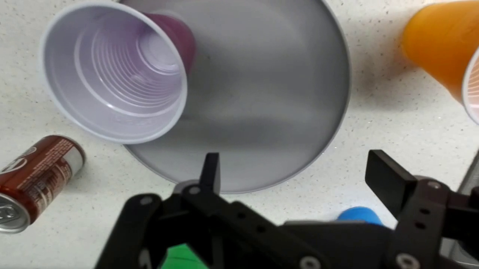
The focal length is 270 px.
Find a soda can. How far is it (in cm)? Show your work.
Position in the image: (41, 175)
Edge pixels: (10, 162), (52, 200)
Span in pixels = sqrt((52 - 10)^2 + (200 - 162)^2) = 57 px
True span ≈ 5.6 cm
Depth = focal length * true span / span in pixels = 270 * 5.6 / 57 = 26.5 cm
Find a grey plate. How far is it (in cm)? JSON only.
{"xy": [269, 93], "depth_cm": 30.0}
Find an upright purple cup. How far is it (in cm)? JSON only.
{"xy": [112, 74], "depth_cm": 23.5}
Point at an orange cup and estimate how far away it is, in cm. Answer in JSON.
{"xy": [437, 48], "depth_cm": 20.9}
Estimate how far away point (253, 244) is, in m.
0.078
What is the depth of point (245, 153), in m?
0.338
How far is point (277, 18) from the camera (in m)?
0.263
